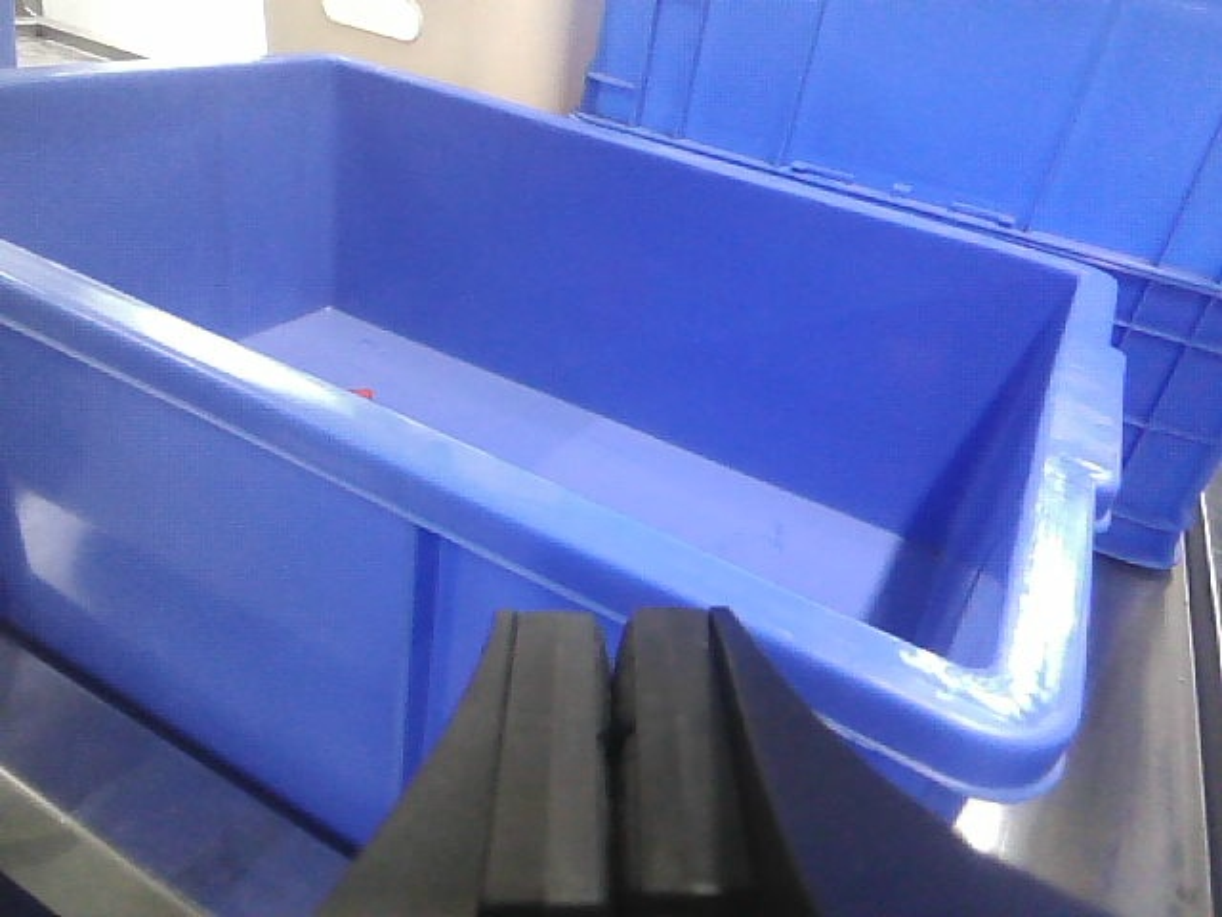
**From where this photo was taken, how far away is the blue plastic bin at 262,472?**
about 248 millimeters

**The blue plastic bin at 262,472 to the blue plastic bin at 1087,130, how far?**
about 430 millimeters

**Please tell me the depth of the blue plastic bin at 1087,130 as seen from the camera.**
about 476 millimeters

